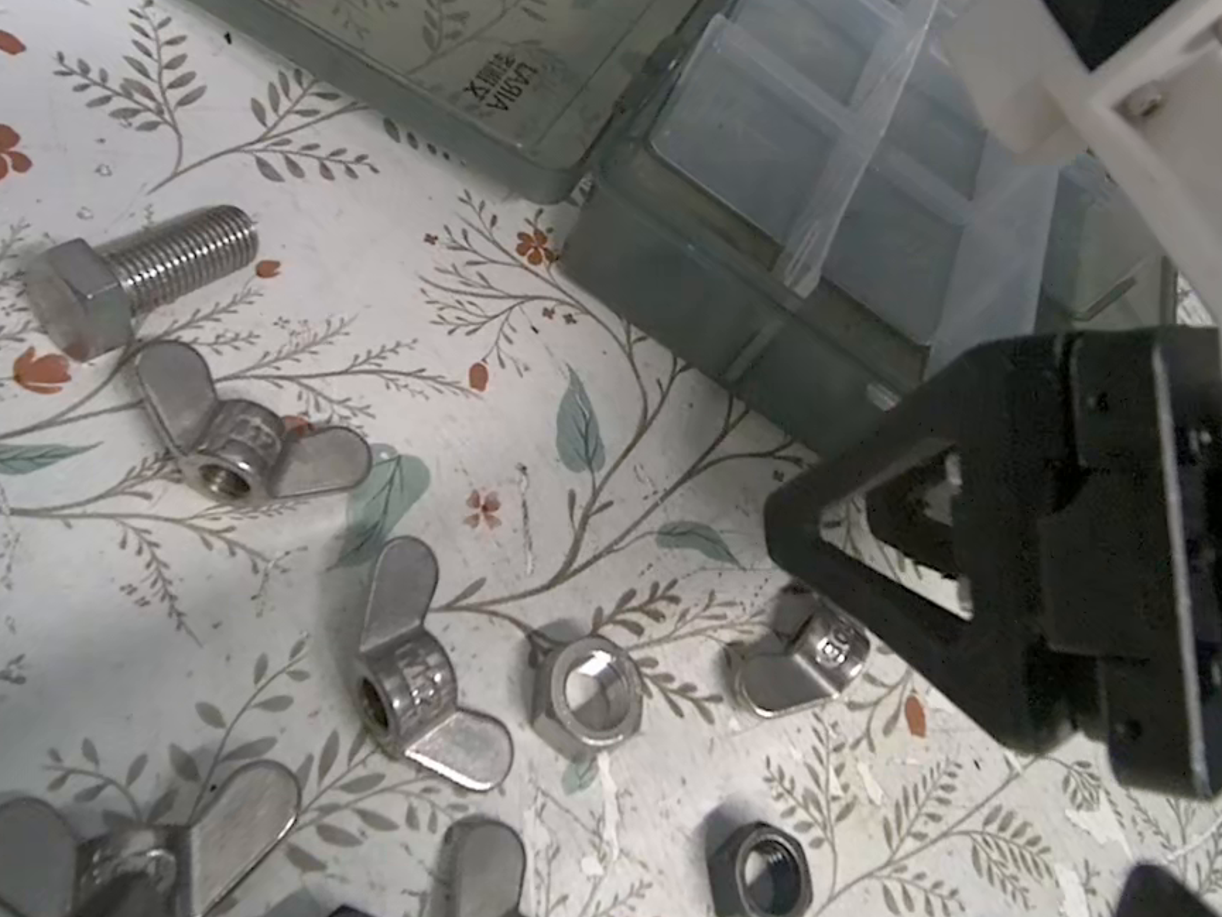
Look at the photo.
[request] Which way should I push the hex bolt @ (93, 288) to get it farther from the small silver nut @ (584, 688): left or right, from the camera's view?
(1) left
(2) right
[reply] 1
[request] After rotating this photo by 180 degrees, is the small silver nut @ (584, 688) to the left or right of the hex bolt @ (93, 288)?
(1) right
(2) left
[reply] 2
